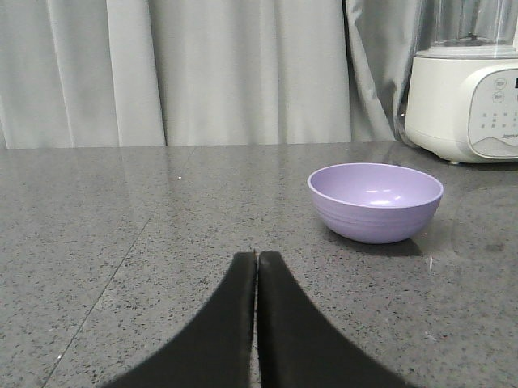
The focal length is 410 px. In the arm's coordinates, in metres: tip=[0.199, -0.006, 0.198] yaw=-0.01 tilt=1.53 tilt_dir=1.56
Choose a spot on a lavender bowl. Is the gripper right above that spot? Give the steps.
Lavender bowl: at (367, 209)
Where the gripper would land: below the picture
Error right in the picture ≈ 0.105 m
Error up in the picture ≈ 0.225 m
Picture right, in the arm's axes = (cos(yaw), sin(yaw)) = (cos(-0.01), sin(-0.01)) = (1.000, -0.010)
Picture up, in the arm's axes = (-sin(yaw), cos(yaw)) = (0.010, 1.000)
Move = error right × picture right + error up × picture up = 0.105 × (1.000, -0.010) + 0.225 × (0.010, 1.000) = (0.107, 0.224) m
New position = tip + move = (0.199, -0.006) + (0.107, 0.224) = (0.306, 0.218) m
Length of the move = √(0.107² + 0.224²) = 0.248 m
Lined up (within 0.02 m)? 0.248 ≥ 0.02, so no
